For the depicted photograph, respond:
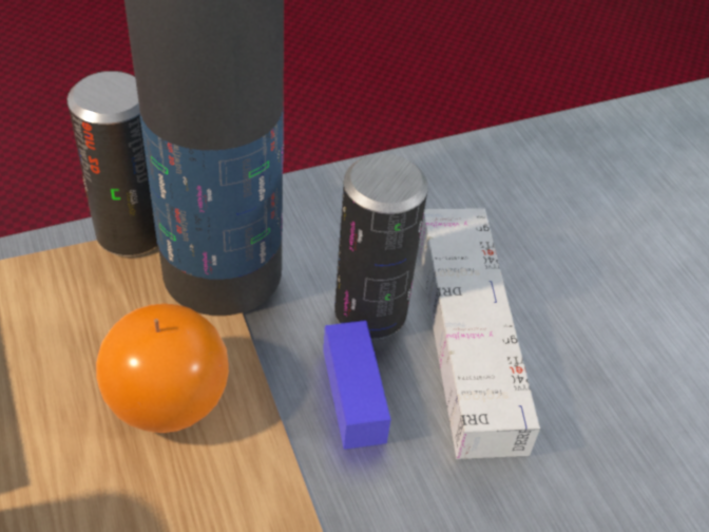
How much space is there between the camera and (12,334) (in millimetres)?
643

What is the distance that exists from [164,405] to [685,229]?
45.0cm

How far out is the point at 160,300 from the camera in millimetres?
671

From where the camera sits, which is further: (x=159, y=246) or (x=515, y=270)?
(x=515, y=270)

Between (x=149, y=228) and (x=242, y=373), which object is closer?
(x=242, y=373)

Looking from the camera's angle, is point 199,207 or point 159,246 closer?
point 199,207

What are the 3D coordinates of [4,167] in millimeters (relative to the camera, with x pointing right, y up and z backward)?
(-695, 196, -1864)

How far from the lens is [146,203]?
661 mm

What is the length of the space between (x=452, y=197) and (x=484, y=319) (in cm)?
15.9

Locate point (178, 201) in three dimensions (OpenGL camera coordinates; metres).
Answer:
(-0.110, 0.041, -0.586)

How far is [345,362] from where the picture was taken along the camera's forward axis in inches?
24.02

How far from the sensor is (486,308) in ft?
2.109

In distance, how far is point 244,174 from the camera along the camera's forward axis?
0.571 m

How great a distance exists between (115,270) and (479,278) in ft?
0.872

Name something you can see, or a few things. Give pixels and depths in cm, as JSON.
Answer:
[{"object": "can", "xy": [379, 242], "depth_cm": 58.3}, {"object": "box", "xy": [476, 337], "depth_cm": 62.5}, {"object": "block", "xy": [356, 385], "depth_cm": 59.8}]

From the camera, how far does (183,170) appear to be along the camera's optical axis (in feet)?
1.850

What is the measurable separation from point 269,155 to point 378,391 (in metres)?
0.164

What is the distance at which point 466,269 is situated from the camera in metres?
0.666
